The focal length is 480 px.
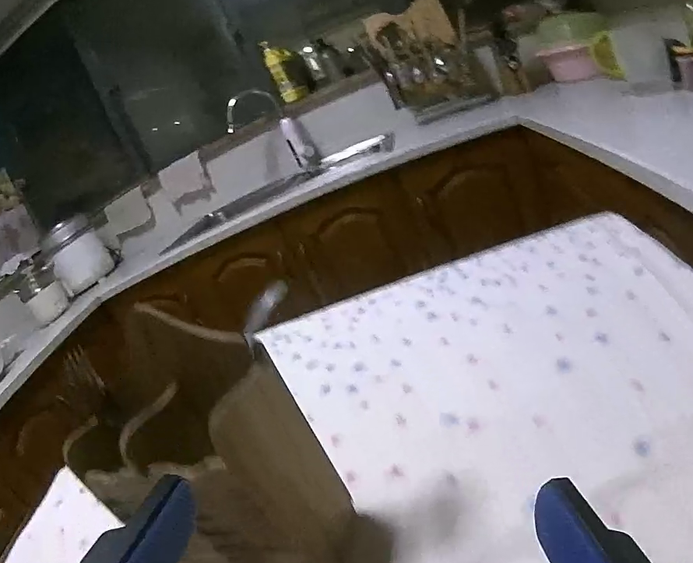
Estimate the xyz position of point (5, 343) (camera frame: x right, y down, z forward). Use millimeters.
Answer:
(-1094, 154, 1247)

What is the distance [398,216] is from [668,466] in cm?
111.1

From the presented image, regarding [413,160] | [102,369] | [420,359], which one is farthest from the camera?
[102,369]

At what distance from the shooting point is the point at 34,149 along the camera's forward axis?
6.662ft

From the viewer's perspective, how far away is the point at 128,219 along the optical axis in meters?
1.94

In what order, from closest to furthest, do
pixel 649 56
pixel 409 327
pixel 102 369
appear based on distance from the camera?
pixel 409 327 → pixel 649 56 → pixel 102 369

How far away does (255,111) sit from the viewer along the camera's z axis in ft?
5.86

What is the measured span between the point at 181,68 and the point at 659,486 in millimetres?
2145

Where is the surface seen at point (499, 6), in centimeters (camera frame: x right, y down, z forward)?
(57.2, -109.3, 158.3)

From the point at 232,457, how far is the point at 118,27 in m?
2.26

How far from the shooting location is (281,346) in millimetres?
584

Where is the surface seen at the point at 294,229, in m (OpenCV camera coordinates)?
(-0.144, -0.147, 1.335)

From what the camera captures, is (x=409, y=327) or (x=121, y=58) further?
(x=121, y=58)

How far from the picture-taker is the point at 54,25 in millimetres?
1786

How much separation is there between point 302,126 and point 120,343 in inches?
39.68

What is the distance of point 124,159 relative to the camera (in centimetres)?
202.8

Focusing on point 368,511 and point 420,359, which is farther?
point 420,359

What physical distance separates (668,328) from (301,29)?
5.997 feet

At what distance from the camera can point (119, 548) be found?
7.5 cm

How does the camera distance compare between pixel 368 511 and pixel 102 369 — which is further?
pixel 102 369

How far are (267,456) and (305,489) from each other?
1.52 inches

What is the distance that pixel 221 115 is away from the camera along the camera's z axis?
190.0cm

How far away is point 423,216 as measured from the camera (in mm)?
1280
